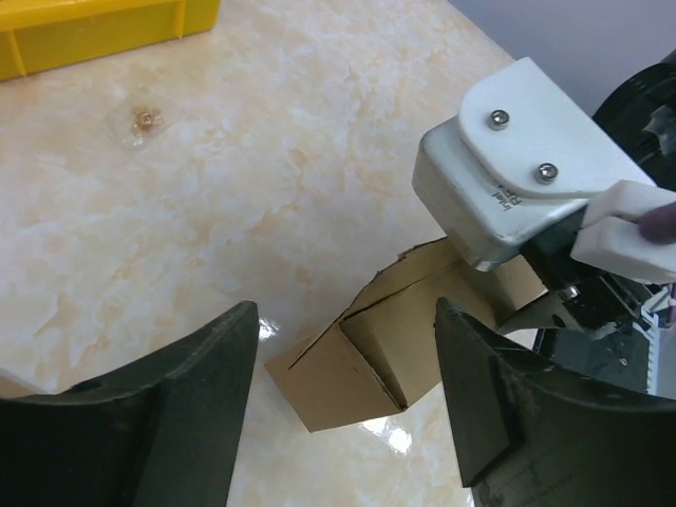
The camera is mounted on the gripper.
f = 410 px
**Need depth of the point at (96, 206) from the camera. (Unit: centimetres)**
Depth: 27.4 centimetres.

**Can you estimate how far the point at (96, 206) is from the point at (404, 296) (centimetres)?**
~21.5 centimetres

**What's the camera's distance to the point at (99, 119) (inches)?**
11.8 inches.

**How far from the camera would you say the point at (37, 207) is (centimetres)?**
The camera is 25.9 centimetres from the point at (37, 207).

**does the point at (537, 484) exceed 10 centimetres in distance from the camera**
no

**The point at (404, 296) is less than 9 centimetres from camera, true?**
no

